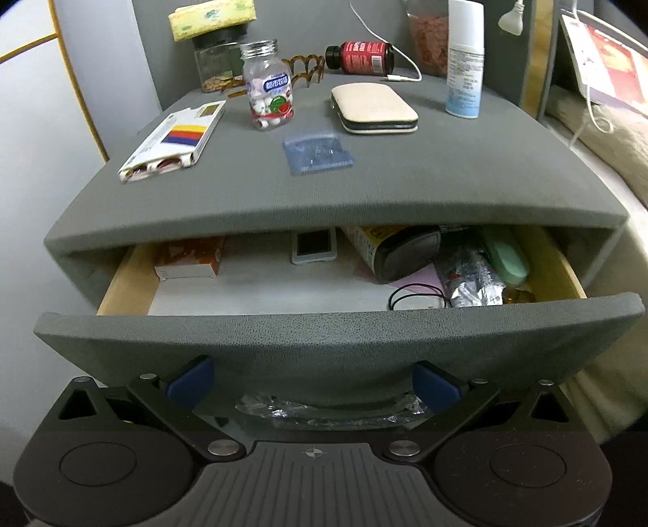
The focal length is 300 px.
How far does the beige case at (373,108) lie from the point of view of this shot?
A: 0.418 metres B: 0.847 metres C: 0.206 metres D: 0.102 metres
C
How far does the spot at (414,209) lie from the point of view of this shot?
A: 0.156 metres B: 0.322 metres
A
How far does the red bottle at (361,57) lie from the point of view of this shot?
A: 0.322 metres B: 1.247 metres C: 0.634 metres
A
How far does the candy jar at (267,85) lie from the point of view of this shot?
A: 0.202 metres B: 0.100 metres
A
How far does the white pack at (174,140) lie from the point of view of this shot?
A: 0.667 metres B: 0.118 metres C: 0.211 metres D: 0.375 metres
C
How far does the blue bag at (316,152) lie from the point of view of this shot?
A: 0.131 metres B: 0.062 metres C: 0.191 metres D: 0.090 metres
C
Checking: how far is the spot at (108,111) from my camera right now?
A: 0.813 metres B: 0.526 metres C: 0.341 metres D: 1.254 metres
C
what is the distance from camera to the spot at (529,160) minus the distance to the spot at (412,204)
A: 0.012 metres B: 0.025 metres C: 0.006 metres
B
